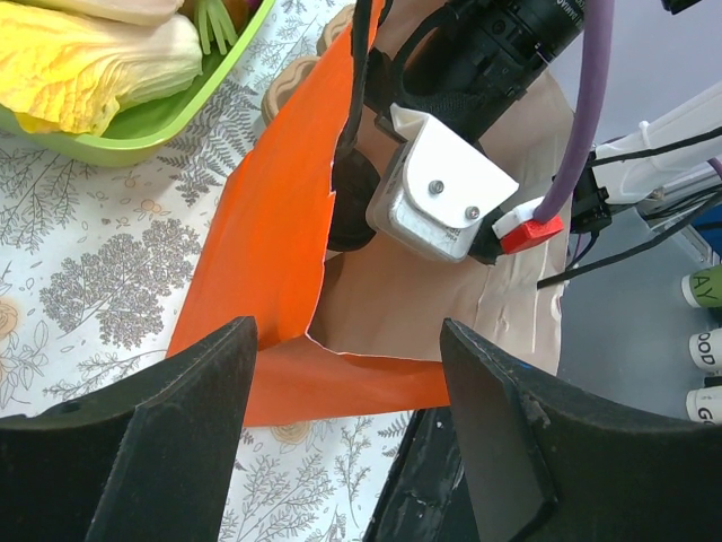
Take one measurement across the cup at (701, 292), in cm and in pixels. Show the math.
Actual span ~ 6.5 cm
Endpoints: (701, 270), (701, 306)
Span in pixels = 306 - 270 = 36 px
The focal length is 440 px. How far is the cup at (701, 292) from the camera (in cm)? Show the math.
Depth = focal length * actual span / span in pixels = 440 * 6.5 / 36 = 79.4 cm
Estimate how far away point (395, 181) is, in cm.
17.7
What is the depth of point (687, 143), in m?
0.405
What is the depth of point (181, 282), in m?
0.383
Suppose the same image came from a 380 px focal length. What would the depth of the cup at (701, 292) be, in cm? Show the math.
Depth = focal length * actual span / span in pixels = 380 * 6.5 / 36 = 68.6 cm
